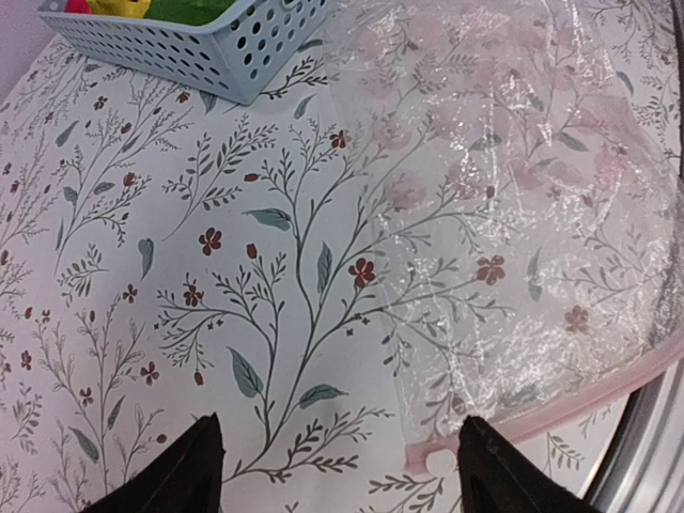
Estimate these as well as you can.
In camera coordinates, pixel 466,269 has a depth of 19.6 cm.
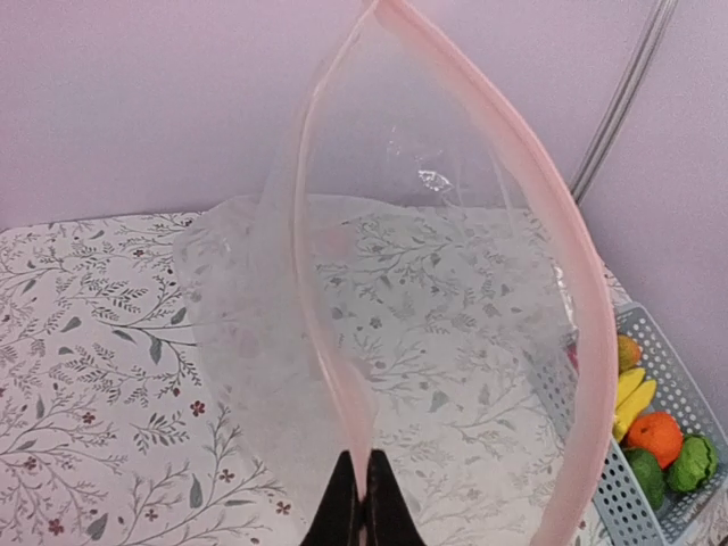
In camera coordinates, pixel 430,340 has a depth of 47.9 cm.
